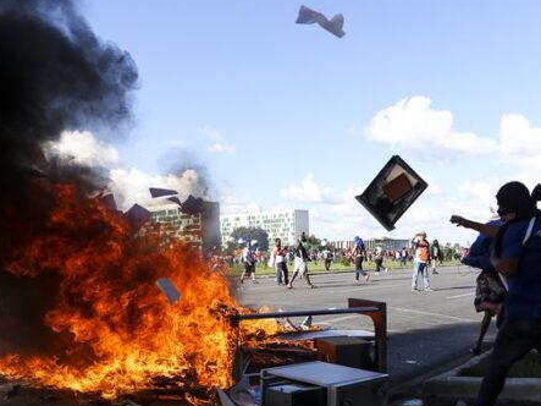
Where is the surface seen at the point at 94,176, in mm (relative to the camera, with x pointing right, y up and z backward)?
(-1929, 270, -8122)

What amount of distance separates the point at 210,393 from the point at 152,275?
1.38 metres

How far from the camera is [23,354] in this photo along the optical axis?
729 cm

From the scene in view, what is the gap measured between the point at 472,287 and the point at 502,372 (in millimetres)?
17207

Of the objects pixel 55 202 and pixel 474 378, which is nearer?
pixel 474 378

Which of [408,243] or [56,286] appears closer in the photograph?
[56,286]

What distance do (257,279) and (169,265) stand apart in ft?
71.9

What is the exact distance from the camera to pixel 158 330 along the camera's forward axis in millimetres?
6835

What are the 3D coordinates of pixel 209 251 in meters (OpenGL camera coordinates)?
(-0.67, -0.56, -8.03)

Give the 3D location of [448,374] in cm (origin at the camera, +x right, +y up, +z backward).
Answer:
(182, -176, -688)

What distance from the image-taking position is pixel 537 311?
4384 mm

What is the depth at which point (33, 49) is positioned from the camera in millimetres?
8365

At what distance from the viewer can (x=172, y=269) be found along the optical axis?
7.29 metres

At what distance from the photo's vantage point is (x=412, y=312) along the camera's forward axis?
45.9 feet

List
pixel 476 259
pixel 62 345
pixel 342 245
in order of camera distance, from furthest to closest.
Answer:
pixel 342 245
pixel 62 345
pixel 476 259

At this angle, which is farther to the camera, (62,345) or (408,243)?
(408,243)

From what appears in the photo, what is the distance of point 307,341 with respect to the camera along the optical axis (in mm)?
6077

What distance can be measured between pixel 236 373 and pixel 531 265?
2597mm

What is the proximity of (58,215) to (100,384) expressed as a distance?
1.80 meters

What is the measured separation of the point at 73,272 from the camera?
717cm

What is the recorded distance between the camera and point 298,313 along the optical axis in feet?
19.2

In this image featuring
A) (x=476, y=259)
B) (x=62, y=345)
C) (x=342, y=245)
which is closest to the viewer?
(x=476, y=259)

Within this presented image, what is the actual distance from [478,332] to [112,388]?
20.9ft
